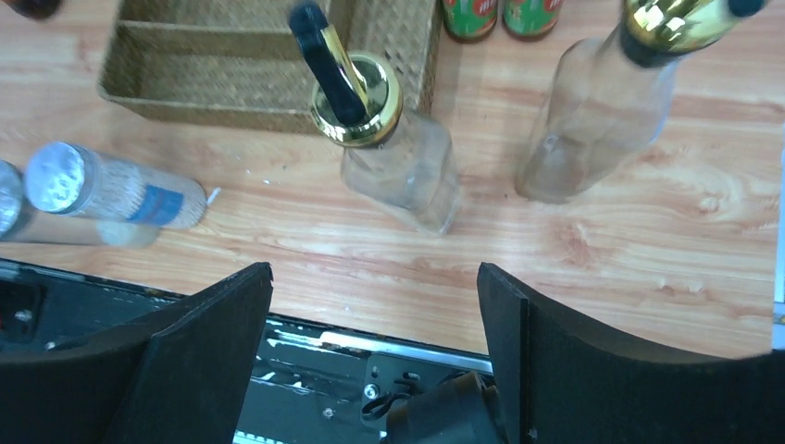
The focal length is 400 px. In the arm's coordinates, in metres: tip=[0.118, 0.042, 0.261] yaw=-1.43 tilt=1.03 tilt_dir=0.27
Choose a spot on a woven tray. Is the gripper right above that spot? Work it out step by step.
Woven tray: pixel (205, 67)
Going straight down, the gripper lands at: (435, 276)
Offset right in the image ≈ -0.270 m
Offset up in the image ≈ 0.247 m
Image right, in the arm's axes = (cos(yaw), sin(yaw)) = (cos(-1.43), sin(-1.43)) = (0.140, -0.990)
Image up, in the arm's axes = (-sin(yaw), cos(yaw)) = (0.990, 0.140)
Move = offset right × image right + offset up × image up = -0.270 × (0.140, -0.990) + 0.247 × (0.990, 0.140) = (0.207, 0.302) m
New position = tip + move = (0.118, 0.042) + (0.207, 0.302) = (0.325, 0.344) m
Distance to move = √(0.207² + 0.302²) = 0.366 m
Lined up (within 0.02 m)? 0.366 ≥ 0.02, so no
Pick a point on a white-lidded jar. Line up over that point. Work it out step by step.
White-lidded jar: pixel (85, 184)
Going straight down, the gripper lands at: (435, 276)
Offset right in the image ≈ -0.259 m
Offset up in the image ≈ 0.070 m
Image right, in the arm's axes = (cos(yaw), sin(yaw)) = (cos(-1.43), sin(-1.43)) = (0.140, -0.990)
Image up, in the arm's axes = (-sin(yaw), cos(yaw)) = (0.990, 0.140)
Move = offset right × image right + offset up × image up = -0.259 × (0.140, -0.990) + 0.070 × (0.990, 0.140) = (0.033, 0.266) m
New position = tip + move = (0.118, 0.042) + (0.033, 0.266) = (0.151, 0.308) m
Distance to move = √(0.033² + 0.266²) = 0.268 m
Lined up already (within 0.02 m)? 0.268 ≥ 0.02, so no
